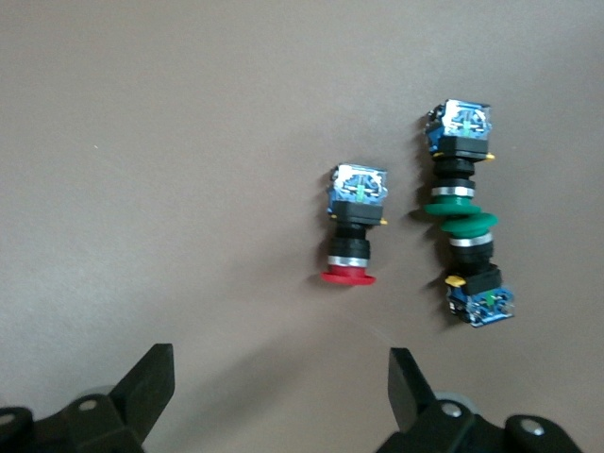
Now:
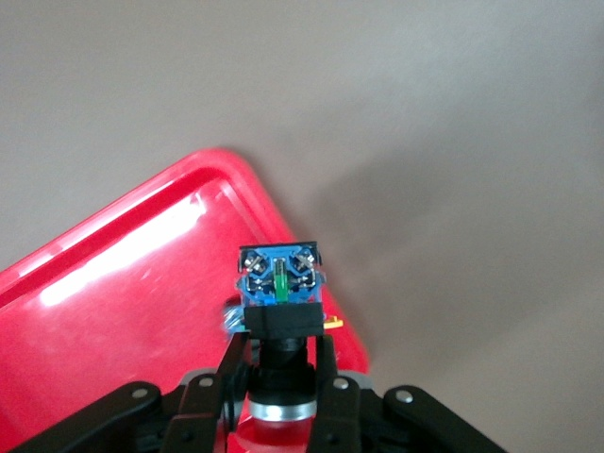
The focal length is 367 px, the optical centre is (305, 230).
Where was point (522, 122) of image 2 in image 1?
[281, 276]
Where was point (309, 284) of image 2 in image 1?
moved
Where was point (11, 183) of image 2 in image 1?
out of view
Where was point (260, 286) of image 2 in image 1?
moved
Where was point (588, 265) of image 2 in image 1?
out of view
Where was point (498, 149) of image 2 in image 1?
[249, 314]
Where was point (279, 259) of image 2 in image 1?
moved
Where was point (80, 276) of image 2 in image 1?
out of view
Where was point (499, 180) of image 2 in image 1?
[254, 355]
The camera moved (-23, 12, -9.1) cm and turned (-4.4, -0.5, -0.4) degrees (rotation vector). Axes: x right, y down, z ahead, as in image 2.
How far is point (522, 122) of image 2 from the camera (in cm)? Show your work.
In image 1: (281, 276)
Lens distortion: small
Corrected for the turn = (281, 276) rotated by (4.4, 0.5, 0.4) degrees = (284, 247)
Shift in x = 284 - 522 = -238 px
Pixels from centre = 284 - 305 = -21 px
Depth = (focal length * move right - pixels from centre * move ahead) / shift = (367 * (-23) - (-21) * (-9.1)) / (-238) = (-8441 - 191.1) / (-238) = -8632.1 / (-238) = 36.3 cm
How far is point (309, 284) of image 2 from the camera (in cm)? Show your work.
In image 1: it moved, so can't triangulate
Depth by eye: about 14.7 cm
